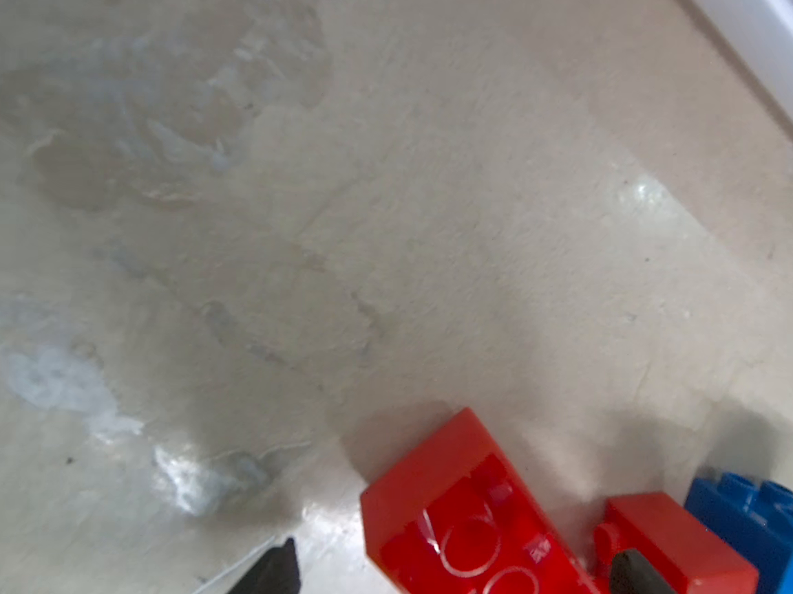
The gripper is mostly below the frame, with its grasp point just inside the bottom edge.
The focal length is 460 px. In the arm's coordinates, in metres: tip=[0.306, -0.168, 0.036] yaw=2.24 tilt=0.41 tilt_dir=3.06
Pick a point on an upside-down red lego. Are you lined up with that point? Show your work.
Upside-down red lego: pixel (482, 587)
Where the gripper would land: (453, 581)
Gap right in the picture ≈ 0.007 m
Gap up in the picture ≈ -0.003 m
Picture right, in the arm's axes = (cos(yaw), sin(yaw)) = (cos(2.24), sin(2.24)) = (-0.620, 0.784)
Picture up, in the arm's axes = (-sin(yaw), cos(yaw)) = (-0.784, -0.620)
Move = gap right · picture right + gap up · picture up = 0.007 · (-0.620, 0.784) + (-0.003) · (-0.784, -0.620) = (-0.002, 0.007) m
New position = tip + move = (0.306, -0.168) + (-0.002, 0.007) = (0.304, -0.161) m
Length of the move = √((-0.002)² + 0.007²) = 0.007 m
Lined up (within 0.02 m)? 0.007 < 0.02, so yes
